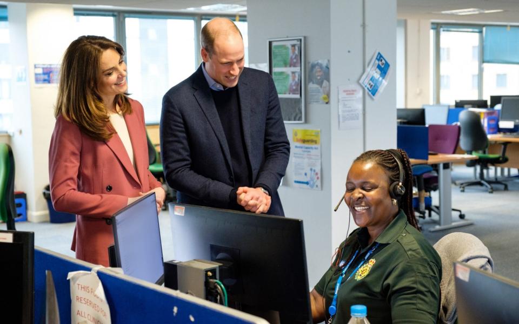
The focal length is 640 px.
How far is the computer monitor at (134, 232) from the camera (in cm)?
171.4
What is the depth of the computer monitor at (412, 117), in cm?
741.8
